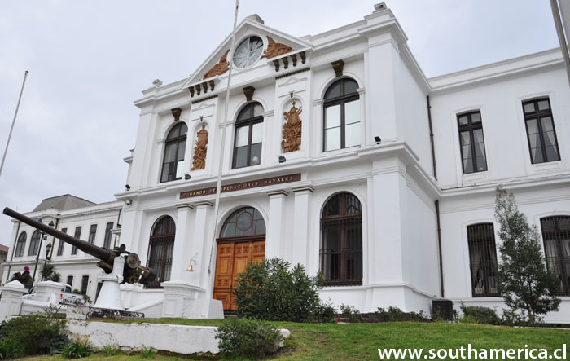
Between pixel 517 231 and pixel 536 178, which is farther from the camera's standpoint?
pixel 536 178

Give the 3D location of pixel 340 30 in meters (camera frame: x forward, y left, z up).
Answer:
(20.44, -2.43, 6.52)

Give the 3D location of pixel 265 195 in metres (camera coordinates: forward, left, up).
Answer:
(19.98, 0.85, -0.62)

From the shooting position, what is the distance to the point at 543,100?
66.9ft

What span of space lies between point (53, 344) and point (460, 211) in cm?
1610

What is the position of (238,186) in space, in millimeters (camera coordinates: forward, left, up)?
(20609, 2019, -250)

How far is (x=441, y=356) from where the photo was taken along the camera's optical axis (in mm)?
8094

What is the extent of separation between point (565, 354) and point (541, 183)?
477 inches

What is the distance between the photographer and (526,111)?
67.5 feet

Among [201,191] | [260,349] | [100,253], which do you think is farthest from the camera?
[201,191]

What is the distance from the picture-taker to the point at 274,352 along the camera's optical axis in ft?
29.9

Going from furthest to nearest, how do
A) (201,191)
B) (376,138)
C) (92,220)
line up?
(92,220)
(201,191)
(376,138)

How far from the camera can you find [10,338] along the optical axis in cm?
1176

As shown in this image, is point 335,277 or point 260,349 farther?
point 335,277

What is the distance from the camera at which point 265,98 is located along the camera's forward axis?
72.1ft

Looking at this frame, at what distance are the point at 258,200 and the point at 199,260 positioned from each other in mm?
3650

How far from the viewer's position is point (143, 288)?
72.7 feet

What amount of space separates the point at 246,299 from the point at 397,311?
4.76m

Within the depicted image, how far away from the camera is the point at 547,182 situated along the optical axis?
18500 millimetres

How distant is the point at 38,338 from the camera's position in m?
11.6

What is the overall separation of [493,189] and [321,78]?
8622mm

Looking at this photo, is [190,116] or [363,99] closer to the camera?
[363,99]

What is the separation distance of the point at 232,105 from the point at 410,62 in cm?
854
